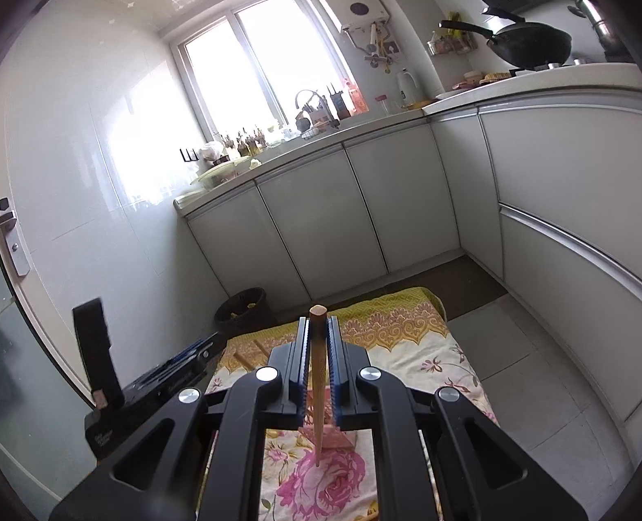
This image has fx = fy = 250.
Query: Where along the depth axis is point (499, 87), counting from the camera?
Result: approximately 0.382 m
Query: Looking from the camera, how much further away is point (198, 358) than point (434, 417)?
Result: approximately 0.112 m
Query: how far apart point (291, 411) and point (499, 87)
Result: approximately 0.714 m
